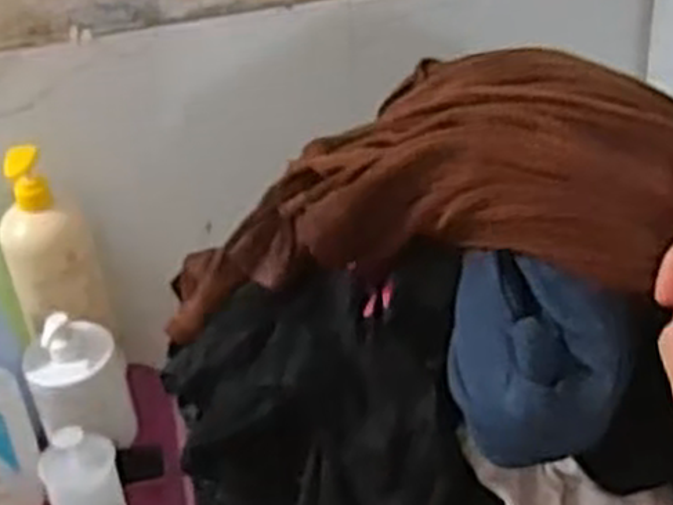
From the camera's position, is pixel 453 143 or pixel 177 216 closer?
pixel 453 143

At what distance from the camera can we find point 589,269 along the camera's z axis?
19.98 inches

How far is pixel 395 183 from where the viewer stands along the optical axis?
1.721ft

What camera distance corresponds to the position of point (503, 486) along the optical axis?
0.560 meters

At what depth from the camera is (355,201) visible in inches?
20.82

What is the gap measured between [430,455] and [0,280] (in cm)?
62.1

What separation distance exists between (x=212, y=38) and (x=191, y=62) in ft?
0.098

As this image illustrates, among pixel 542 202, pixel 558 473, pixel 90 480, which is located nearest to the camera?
pixel 542 202

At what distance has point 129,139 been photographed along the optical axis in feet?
3.341

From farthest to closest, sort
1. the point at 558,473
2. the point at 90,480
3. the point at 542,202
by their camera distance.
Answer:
the point at 90,480, the point at 558,473, the point at 542,202

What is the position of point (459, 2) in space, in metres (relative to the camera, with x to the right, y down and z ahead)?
(0.116, -0.237, 1.025)

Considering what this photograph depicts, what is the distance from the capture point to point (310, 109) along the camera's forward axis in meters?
1.041

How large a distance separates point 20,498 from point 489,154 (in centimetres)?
64.6

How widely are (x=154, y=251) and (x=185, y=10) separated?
228mm

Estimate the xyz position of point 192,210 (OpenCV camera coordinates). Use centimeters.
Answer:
(-13.6, -3.9, 103.1)

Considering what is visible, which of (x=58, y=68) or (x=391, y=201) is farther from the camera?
(x=58, y=68)

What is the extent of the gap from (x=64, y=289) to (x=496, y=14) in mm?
480

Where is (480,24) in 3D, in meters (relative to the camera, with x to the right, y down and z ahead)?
(0.136, -0.216, 1.028)

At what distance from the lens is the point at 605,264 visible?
19.84 inches

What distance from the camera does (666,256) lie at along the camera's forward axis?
19.13 inches

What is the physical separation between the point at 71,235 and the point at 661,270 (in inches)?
25.63

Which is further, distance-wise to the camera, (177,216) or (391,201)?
(177,216)

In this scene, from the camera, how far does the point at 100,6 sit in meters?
0.983
